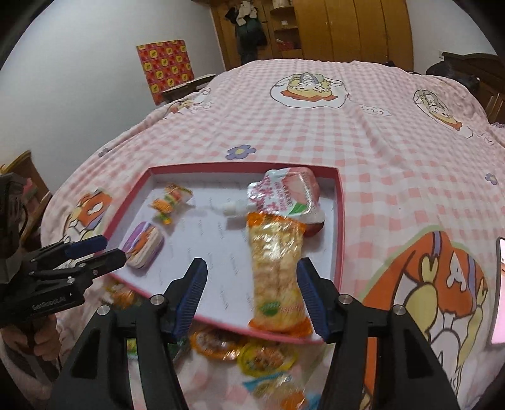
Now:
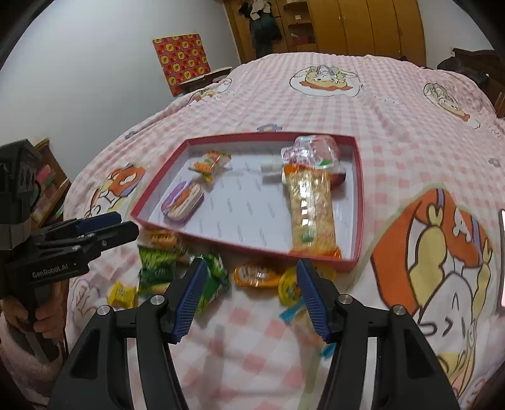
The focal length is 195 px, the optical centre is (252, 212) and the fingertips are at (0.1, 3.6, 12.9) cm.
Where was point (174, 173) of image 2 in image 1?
[137, 207]
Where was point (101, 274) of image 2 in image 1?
[74, 316]
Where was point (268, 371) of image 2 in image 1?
out of view
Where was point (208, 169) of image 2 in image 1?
[168, 209]
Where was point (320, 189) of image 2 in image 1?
[288, 248]
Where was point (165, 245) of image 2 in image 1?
[123, 301]
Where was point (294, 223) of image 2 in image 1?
[255, 291]
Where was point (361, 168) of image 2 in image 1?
[343, 208]
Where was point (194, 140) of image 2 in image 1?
[157, 168]
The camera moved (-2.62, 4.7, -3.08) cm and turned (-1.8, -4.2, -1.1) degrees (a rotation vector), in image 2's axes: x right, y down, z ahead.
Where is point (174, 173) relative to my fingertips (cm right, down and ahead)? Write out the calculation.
Match in image 1: (137, 207)
Lens distortion: too large to triangulate
Depth by eye ≈ 30.5 cm
Right of the camera ≈ -13.3 cm
Down from the camera ≈ -6.6 cm
Offset = (right, down, depth) − fingertips = (-13.3, -6.6, 30.5) − (0.1, 3.6, 12.9) = (-13.4, -10.2, 17.6) cm
Would closing now pinch that exact spot? no
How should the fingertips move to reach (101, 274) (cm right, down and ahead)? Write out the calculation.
Match in image 1: (74, 316)
Lens distortion: too large to triangulate
Depth by eye ≈ 20.9 cm
Right of the camera ≈ -22.0 cm
Down from the camera ≈ 9.1 cm
Offset = (right, down, depth) − fingertips = (-22.0, 9.1, 20.9) − (0.1, 3.6, 12.9) = (-22.1, 5.5, 8.0) cm
Would closing now pinch that exact spot? no
